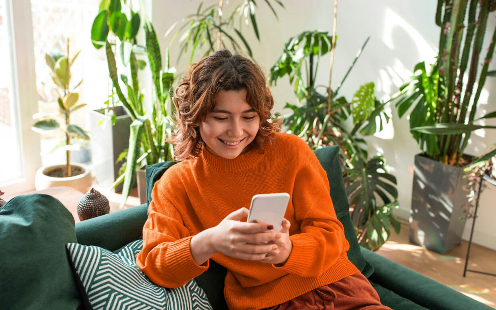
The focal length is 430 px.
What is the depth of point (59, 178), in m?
2.443
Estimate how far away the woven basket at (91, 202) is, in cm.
147.7
